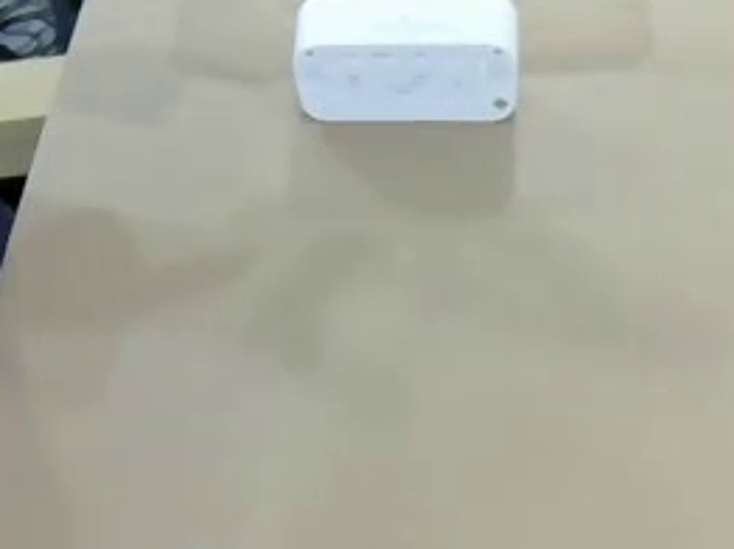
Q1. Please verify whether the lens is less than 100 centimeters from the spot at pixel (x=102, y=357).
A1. Yes.

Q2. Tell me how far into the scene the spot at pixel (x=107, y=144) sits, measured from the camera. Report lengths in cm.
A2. ~66 centimeters.

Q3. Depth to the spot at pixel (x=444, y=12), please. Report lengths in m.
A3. ~0.61 meters.

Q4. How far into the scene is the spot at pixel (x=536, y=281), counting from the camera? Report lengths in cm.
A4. ~57 centimeters.

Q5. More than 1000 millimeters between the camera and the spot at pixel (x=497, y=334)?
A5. No.

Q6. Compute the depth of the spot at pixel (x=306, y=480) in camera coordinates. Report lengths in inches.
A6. ~20 inches.

